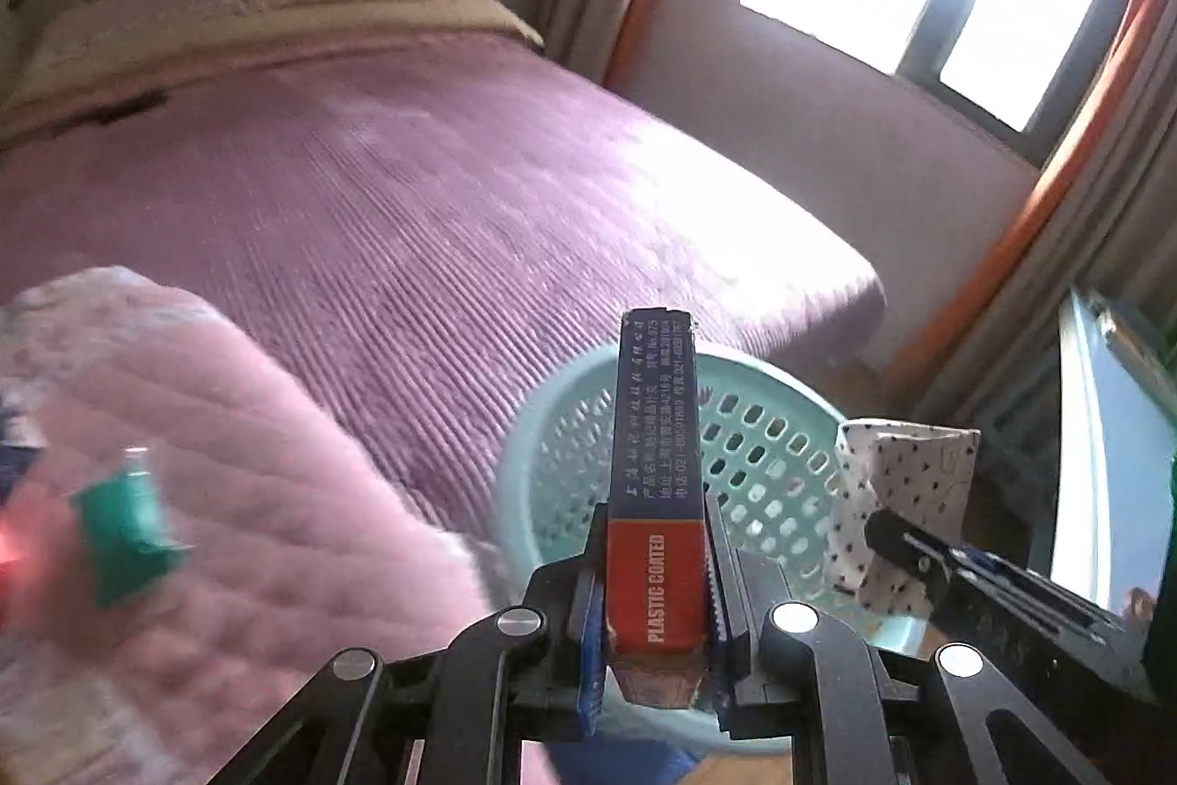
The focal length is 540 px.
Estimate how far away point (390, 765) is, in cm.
5.2
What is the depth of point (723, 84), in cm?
177.5
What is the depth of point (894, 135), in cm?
148.6
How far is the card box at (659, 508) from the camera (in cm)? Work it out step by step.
Actual size: about 1.8 cm
Endpoints: (607, 508), (704, 508)
Size in pixels = 704 - 607 = 97 px
Depth = focal length * actual size / size in pixels = 540 * 1.8 / 97 = 10.0 cm
